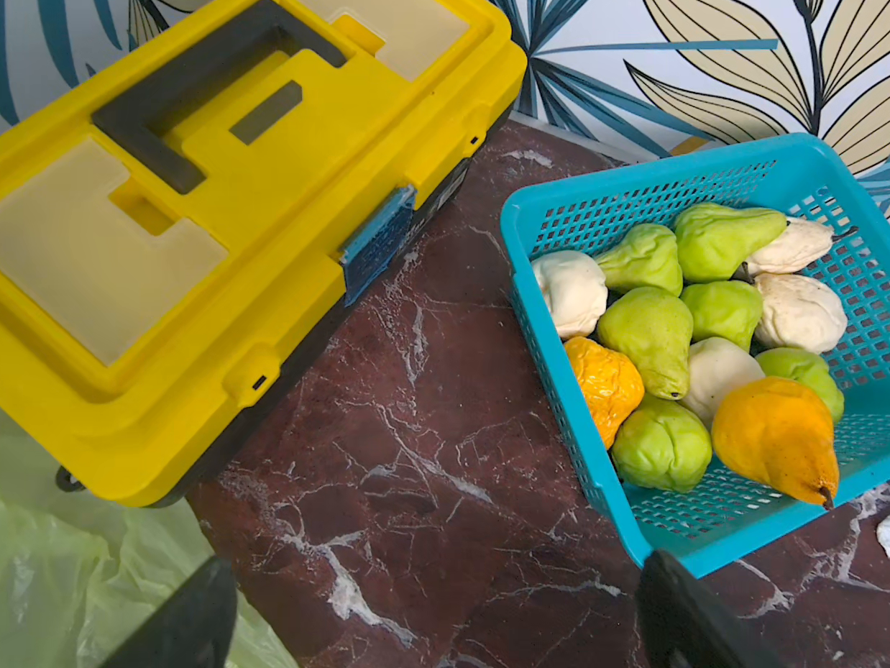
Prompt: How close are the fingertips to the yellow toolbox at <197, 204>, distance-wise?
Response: 21 centimeters

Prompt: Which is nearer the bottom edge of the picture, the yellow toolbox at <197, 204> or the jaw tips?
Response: the jaw tips

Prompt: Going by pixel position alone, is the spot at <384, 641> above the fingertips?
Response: no

